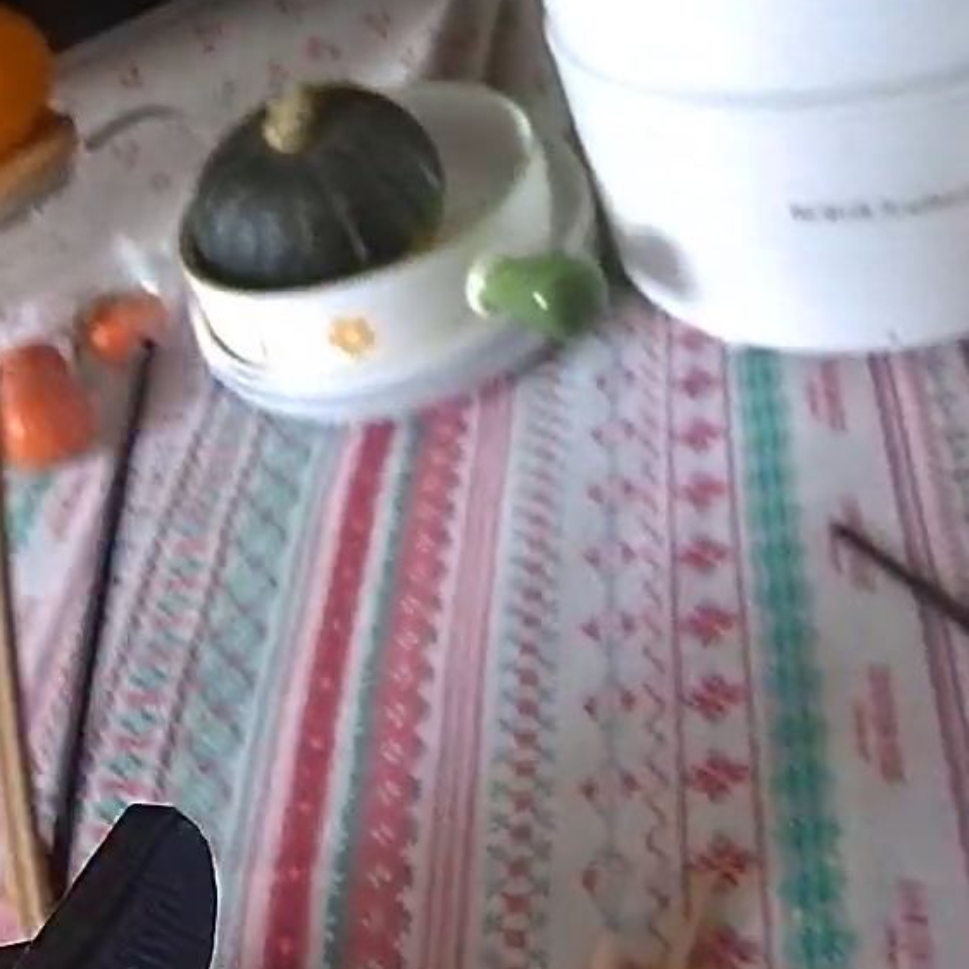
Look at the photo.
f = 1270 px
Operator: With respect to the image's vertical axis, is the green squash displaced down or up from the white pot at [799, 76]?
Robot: Down.
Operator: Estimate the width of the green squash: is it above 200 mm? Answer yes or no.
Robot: No.
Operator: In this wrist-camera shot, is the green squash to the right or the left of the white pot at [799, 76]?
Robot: Left.
